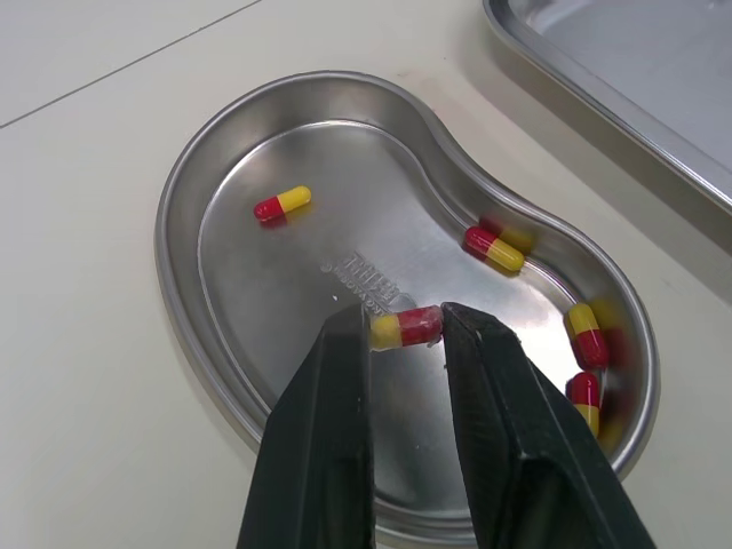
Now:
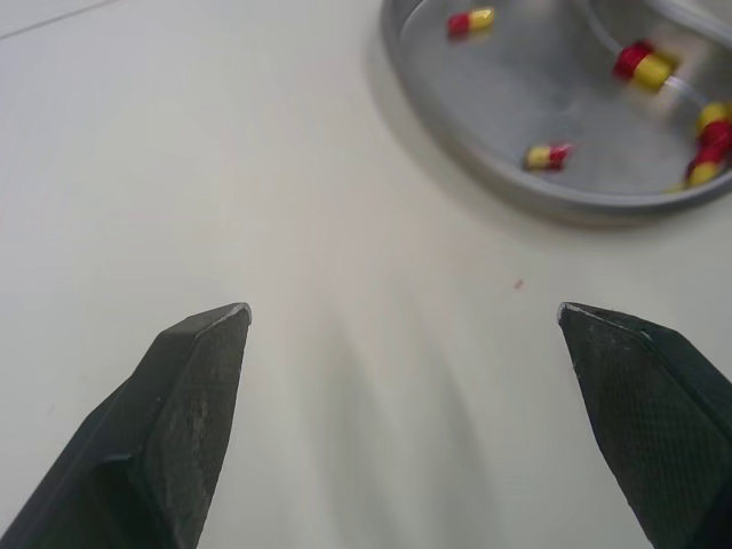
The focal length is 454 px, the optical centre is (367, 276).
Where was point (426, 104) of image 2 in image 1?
[247, 322]
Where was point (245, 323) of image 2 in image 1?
on the gripper
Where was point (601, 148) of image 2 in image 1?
hidden
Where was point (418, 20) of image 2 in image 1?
[234, 186]
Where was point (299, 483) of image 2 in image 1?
out of view
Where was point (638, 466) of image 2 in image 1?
on the gripper
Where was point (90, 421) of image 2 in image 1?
on the gripper
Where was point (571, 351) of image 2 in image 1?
on the gripper
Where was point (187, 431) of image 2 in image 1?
on the gripper
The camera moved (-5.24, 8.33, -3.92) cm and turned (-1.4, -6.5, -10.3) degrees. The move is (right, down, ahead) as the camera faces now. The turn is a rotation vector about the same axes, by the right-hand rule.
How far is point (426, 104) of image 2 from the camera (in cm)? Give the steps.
In image 1: (247, 322)
Lens distortion: small
Without the rotation = (247, 322) rotated by (1.4, 6.5, 10.3) degrees = (296, 293)
Disparity in y = 293 − 104 = 189 px
Pixels from centre = 293 − 276 = 17 px
Depth = (focal length × move down − pixels from centre × move ahead) ÷ disparity = (454 × 8.33 − 17 × (-3.92)) ÷ 189 = (3781.82 − (-66.64)) ÷ 189 = 3848.46 ÷ 189 = 20.4 cm
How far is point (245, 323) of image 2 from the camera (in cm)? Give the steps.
In image 1: it moves with the camera, so can't triangulate
Depth ≈ 10.0 cm
